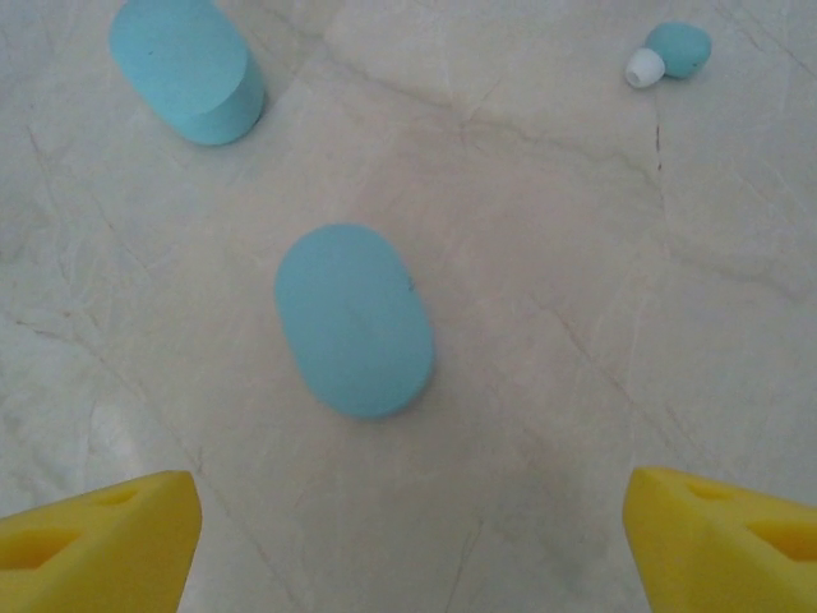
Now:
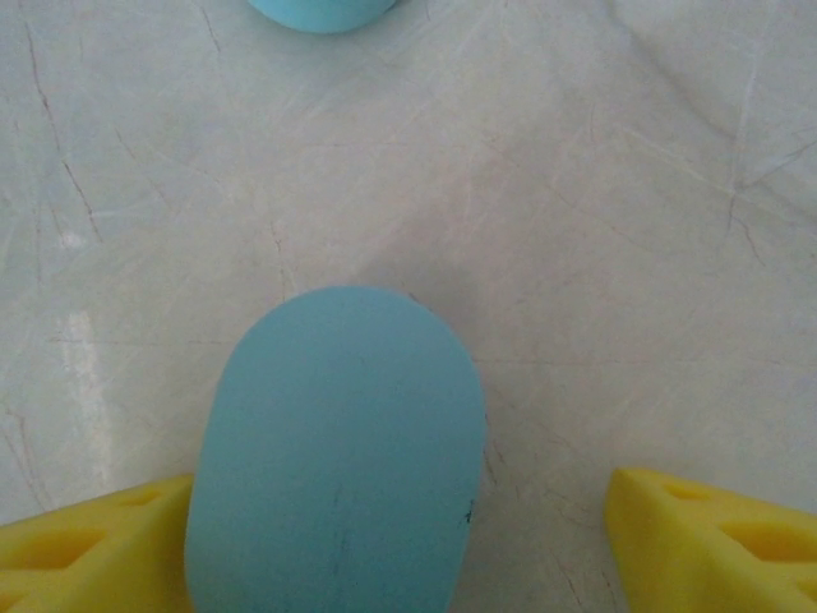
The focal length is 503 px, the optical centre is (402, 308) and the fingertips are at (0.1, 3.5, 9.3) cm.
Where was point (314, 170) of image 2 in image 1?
[248, 204]
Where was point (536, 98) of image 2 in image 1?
[344, 128]
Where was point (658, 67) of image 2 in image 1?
[397, 90]
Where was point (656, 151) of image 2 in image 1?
[413, 127]
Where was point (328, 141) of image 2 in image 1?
[250, 188]
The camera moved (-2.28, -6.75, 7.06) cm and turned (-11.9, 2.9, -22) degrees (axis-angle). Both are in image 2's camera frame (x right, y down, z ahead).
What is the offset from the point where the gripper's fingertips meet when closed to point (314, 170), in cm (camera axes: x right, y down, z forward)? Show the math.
Same point in image 1: (248, 204)
Lens distortion: small
Corrected for the turn = (248, 204) rotated by (11.9, -2.9, 22) degrees = (283, 26)
Disparity in y = 26 − 170 = -144 px
Pixels from centre = 26 − 308 = -282 px
Depth = (focal length × move down − pixels from centre × move ahead) ÷ disparity = (503 × (-6.75) − (-282) × 7.06) ÷ (-144) = (-3395.25 − (-1990.92)) ÷ (-144) = -1404.33 ÷ (-144) = 9.8 cm
Right of the camera = (x − centre x) × depth ÷ focal length = (314 − 402) × 9.8 ÷ 503 = -1.7 cm
Down from the camera = (y − centre y) × depth ÷ focal length = (170 − 308) × 9.8 ÷ 503 = -2.7 cm
From the fingertips = (right, down, depth) − fingertips = (-1.7, -2.7, 9.8) − (0.1, 3.5, 9.3) = (-1.8, -6.2, 0.5) cm
Between the fingers? no
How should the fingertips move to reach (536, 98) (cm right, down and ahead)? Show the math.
Same point in image 1: (344, 128)
Lens distortion: small
Corrected for the turn = (344, 128) rotated by (11.9, -2.9, 22) degrees = (412, -15)
Disparity in x = 412 − 536 = -124 px
Pixels from centre = 412 − 402 = 10 px
Depth = (focal length × move right − pixels from centre × move ahead) ÷ disparity = (503 × (-2.28) − 10 × 7.06) ÷ (-124) = (-1146.84 − 70.6) ÷ (-124) = -1217.44 ÷ (-124) = 9.8 cm
Right of the camera = (x − centre x) × depth ÷ focal length = (536 − 402) × 9.8 ÷ 503 = 2.6 cm
Down from the camera = (y − centre y) × depth ÷ focal length = (98 − 308) × 9.8 ÷ 503 = -4.1 cm
From the fingertips = (right, down, depth) − fingertips = (2.6, -4.1, 9.8) − (0.1, 3.5, 9.3) = (2.5, -7.6, 0.5) cm
Between the fingers? no
